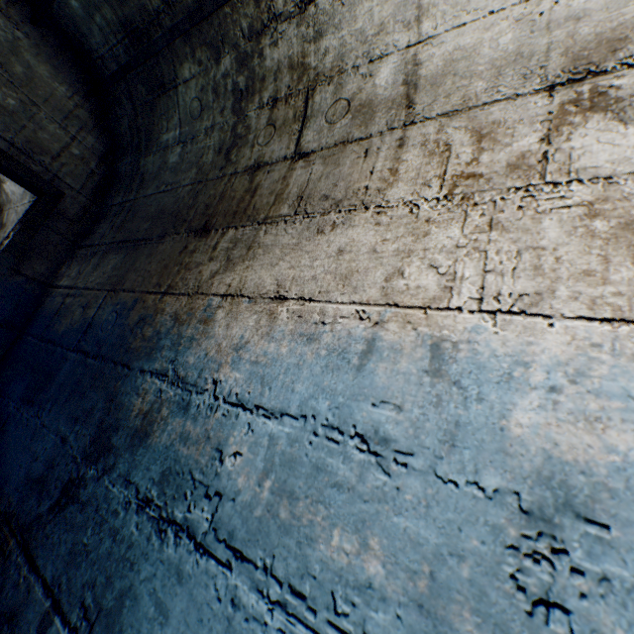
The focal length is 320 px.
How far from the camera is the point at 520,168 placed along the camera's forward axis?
80cm

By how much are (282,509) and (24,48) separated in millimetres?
2996

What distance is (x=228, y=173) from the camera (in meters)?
1.56

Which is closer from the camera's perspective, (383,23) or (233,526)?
(233,526)

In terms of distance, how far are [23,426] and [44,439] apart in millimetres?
251

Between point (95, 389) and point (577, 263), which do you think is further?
point (95, 389)

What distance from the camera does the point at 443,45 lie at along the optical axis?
1.06 metres

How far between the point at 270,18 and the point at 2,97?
5.72ft

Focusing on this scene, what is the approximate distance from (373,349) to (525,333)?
12.2 inches

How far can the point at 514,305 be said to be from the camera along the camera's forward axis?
2.15ft

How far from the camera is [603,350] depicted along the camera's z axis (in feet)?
1.81

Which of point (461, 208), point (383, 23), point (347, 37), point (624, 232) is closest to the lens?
point (624, 232)

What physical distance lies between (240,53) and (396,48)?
2.80ft

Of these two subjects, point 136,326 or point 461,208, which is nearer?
point 461,208

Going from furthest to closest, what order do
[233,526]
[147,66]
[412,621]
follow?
[147,66] > [233,526] > [412,621]

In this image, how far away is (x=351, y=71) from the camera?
4.11ft

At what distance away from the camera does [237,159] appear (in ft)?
5.11

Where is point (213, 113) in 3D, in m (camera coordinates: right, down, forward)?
(-0.57, -1.12, 1.74)

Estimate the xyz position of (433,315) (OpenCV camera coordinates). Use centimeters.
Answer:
(27, 0, 73)

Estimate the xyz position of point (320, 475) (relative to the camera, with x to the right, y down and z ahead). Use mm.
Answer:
(8, 345, 688)

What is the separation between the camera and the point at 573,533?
1.54ft

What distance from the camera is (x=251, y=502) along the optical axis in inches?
29.0

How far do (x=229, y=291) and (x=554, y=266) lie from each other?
948 millimetres
